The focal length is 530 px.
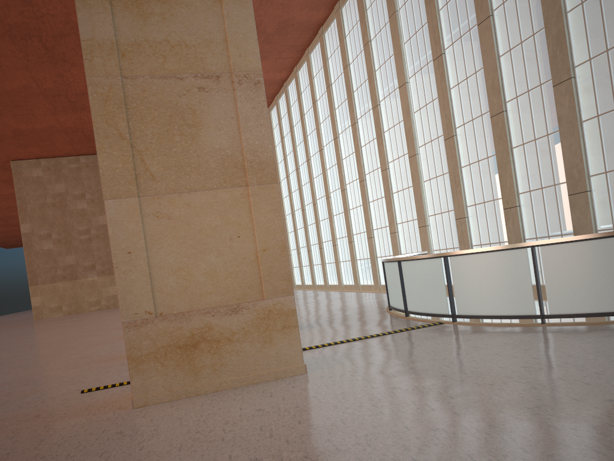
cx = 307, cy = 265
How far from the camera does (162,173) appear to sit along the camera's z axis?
9.17 metres

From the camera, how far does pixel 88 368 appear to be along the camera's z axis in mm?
14484

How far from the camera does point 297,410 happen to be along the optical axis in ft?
24.0

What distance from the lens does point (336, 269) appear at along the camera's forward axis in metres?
39.1

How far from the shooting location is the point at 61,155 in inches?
2281

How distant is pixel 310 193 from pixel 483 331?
106 ft

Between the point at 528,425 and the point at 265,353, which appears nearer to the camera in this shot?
the point at 528,425

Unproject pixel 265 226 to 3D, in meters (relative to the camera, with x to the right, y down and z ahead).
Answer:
(-0.75, -0.70, 9.63)

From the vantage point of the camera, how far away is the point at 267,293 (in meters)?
9.58

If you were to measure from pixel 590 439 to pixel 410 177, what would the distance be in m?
22.9

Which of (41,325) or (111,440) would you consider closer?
(111,440)

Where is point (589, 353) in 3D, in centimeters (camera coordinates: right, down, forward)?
(437, 136, 820)

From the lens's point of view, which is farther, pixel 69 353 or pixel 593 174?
pixel 69 353

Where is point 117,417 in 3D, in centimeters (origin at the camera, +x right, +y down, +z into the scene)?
(-300, 241, 843)

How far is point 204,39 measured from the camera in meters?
9.46

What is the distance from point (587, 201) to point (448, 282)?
6.45 metres

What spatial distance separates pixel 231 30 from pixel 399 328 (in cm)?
805

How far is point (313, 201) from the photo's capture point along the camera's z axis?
42.0 meters

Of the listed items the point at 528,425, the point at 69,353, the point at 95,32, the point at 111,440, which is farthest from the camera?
the point at 69,353

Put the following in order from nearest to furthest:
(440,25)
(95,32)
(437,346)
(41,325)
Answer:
1. (95,32)
2. (437,346)
3. (440,25)
4. (41,325)

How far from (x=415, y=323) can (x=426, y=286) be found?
101 centimetres

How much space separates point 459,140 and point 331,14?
1594 centimetres

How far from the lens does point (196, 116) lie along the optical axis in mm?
9378
